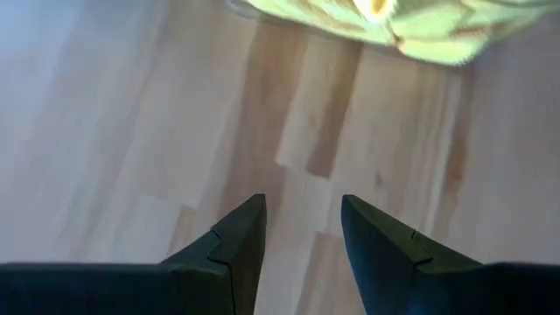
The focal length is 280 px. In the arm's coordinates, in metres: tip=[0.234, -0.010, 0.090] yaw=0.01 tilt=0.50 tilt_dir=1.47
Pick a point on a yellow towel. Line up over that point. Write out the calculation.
Yellow towel: at (440, 31)
Where the gripper would land: (287, 205)
Offset right in the picture ≈ 0.101 m
Offset up in the picture ≈ 0.117 m
Picture right, in the arm's axes = (cos(yaw), sin(yaw)) = (cos(0.01), sin(0.01)) = (1.000, 0.010)
Picture up, in the arm's axes = (-sin(yaw), cos(yaw)) = (-0.010, 1.000)
Move = offset right × picture right + offset up × picture up = 0.101 × (1.000, 0.010) + 0.117 × (-0.010, 1.000) = (0.100, 0.118) m
Target = tip + move = (0.234, -0.010) + (0.100, 0.118) = (0.334, 0.108) m
Length of the move = √(0.100² + 0.118²) = 0.155 m
Already lined up (within 0.02 m)? 0.155 ≥ 0.02, so no
